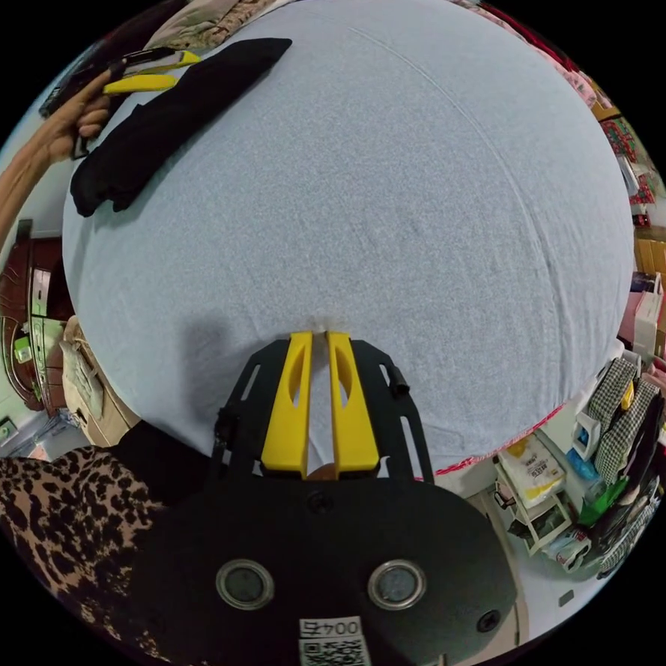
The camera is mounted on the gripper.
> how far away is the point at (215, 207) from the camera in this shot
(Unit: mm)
Looks like 187 mm.
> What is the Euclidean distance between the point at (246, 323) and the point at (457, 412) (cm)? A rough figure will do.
Roughly 26 cm.
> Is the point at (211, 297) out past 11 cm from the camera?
Yep
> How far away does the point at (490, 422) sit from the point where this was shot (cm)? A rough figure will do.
Around 21 cm.
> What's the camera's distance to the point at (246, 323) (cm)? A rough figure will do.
It's roughly 21 cm from the lens.
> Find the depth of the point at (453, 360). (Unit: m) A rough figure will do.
About 0.20 m from the camera.
